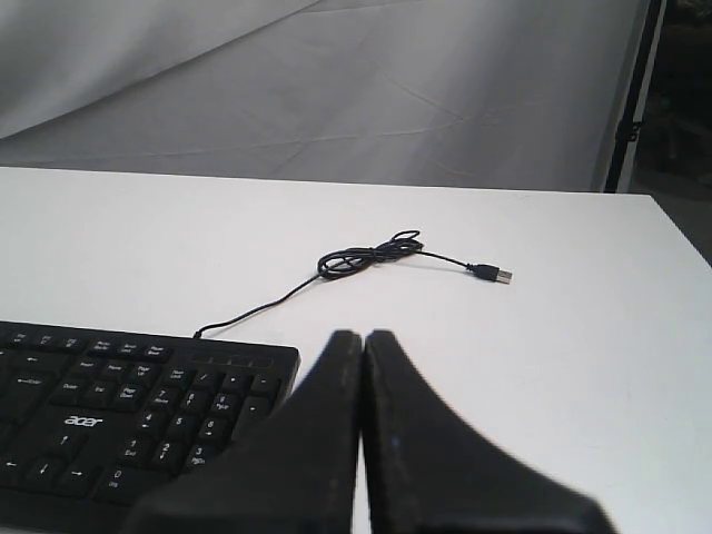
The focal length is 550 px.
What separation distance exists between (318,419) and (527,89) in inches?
44.60

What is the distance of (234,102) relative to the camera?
1145mm

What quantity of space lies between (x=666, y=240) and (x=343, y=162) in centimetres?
74.7

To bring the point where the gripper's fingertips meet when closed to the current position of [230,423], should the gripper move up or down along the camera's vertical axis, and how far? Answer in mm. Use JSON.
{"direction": "down", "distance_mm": 71}

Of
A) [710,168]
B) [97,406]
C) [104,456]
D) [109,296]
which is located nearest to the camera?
[104,456]

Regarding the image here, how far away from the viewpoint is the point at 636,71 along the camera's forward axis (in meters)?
1.01

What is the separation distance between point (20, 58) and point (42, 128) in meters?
0.14

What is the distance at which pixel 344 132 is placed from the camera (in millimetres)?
1177

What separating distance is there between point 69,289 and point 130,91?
765 mm

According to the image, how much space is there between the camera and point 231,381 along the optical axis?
0.35 meters

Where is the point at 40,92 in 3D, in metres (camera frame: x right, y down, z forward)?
(-0.635, -0.306, 1.119)

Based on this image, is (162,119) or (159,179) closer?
(159,179)

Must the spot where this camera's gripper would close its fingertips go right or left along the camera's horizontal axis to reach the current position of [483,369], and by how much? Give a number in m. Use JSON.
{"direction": "right", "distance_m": 0.092}

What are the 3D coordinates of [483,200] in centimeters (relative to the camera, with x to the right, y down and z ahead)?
(15.3, -5.2, 65.4)

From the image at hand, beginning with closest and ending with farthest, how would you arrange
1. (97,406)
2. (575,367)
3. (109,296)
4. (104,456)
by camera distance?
(104,456) → (97,406) → (575,367) → (109,296)

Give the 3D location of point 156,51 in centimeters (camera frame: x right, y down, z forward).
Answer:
(-39.1, -38.0, 109.0)

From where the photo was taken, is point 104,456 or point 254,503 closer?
point 254,503

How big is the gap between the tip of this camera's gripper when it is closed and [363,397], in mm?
19

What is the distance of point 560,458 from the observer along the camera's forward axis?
0.33 m

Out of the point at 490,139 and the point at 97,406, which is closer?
the point at 97,406

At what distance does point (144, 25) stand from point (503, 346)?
3.174 ft

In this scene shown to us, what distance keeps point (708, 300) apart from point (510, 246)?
0.17m

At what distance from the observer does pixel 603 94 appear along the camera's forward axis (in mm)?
1096

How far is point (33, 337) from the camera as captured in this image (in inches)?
15.26

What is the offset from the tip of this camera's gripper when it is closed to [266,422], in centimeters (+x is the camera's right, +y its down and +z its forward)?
(-1.4, -0.8, -4.2)

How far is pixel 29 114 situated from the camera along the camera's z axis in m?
1.14

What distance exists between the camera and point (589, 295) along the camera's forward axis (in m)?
0.48
